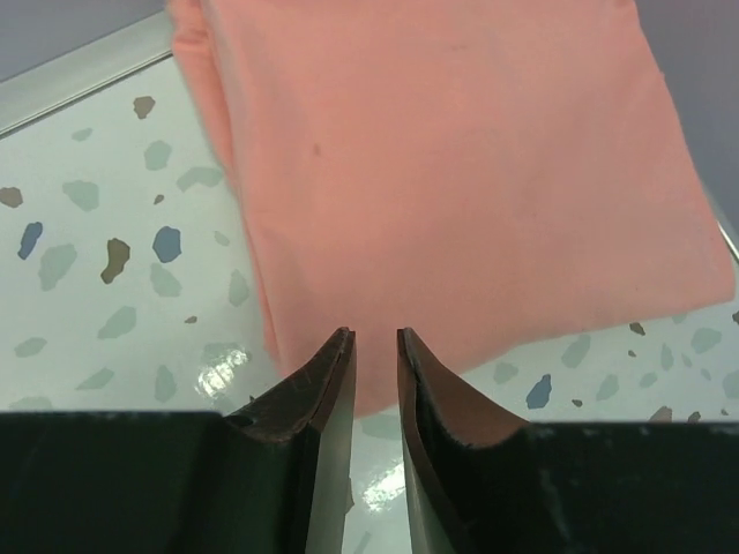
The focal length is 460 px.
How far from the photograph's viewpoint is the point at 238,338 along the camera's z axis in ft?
0.659

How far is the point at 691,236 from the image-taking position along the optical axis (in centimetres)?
22.4

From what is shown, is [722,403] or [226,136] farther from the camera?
[722,403]

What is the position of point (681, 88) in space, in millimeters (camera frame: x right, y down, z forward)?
(189, -122, 280)

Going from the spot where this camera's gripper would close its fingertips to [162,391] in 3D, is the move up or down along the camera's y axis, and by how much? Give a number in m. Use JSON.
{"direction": "down", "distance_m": 0.028}

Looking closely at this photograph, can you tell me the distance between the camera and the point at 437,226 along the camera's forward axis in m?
0.208

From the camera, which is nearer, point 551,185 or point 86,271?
point 86,271

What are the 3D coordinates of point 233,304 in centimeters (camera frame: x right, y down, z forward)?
(-6.5, 0.9, 20.2)

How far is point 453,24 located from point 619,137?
100 millimetres

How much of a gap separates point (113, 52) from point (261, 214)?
0.106m

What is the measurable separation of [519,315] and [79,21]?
0.788ft

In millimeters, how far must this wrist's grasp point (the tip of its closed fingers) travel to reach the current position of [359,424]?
75

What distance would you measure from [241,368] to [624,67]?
24.0 cm

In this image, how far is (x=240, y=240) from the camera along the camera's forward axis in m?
0.206

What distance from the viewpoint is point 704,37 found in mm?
263

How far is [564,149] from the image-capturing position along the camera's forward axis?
8.68 inches

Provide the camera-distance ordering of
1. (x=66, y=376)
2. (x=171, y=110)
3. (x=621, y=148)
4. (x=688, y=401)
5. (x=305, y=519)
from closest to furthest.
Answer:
(x=305, y=519)
(x=66, y=376)
(x=171, y=110)
(x=621, y=148)
(x=688, y=401)

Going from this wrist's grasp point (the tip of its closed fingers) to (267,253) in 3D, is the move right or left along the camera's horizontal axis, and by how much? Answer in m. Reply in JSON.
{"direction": "left", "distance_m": 0.046}

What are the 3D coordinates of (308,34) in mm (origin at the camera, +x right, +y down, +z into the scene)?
(-31, -110, 198)

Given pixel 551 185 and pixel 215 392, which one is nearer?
pixel 215 392

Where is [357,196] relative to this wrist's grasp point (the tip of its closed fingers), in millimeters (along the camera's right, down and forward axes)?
(-8, -57, 52)

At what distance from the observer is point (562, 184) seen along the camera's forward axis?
0.219m

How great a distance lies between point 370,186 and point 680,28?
22.3cm

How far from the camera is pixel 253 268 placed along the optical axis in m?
0.203

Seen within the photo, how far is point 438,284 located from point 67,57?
7.70 inches

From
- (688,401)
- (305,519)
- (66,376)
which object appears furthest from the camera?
(688,401)

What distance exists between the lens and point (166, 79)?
0.678 feet
